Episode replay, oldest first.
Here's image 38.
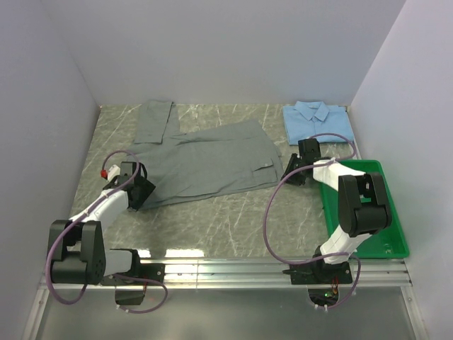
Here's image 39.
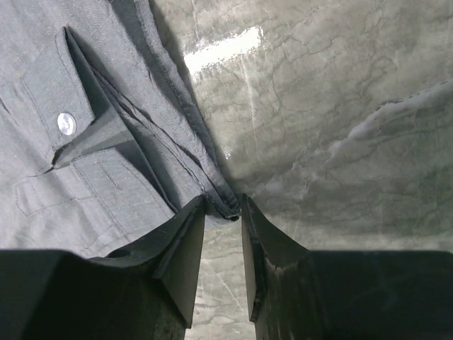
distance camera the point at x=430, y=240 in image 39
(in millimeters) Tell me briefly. Estimated at 125mm.
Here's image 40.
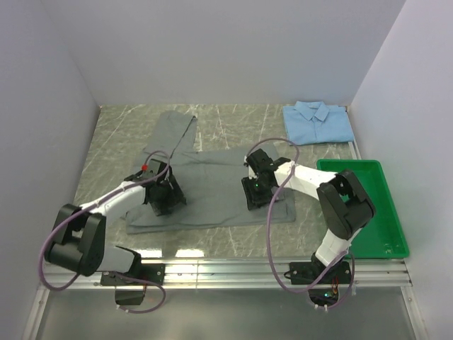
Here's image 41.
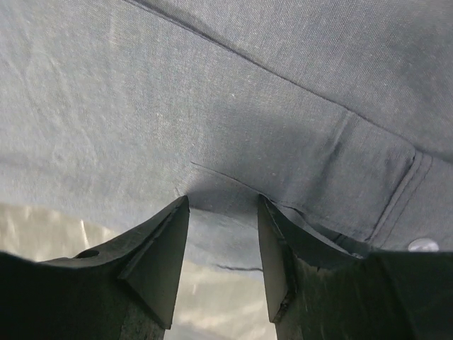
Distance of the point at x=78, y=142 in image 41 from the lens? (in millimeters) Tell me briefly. Close to 153mm.
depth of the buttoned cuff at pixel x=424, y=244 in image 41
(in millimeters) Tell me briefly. Around 142mm.
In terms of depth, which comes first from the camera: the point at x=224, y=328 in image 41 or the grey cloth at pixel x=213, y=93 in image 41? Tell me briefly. Looks like the grey cloth at pixel x=213, y=93 in image 41.
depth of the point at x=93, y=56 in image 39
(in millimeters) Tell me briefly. 135mm.
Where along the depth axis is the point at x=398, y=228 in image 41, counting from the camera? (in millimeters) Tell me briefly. The camera is 140mm from the point at x=398, y=228 in image 41.
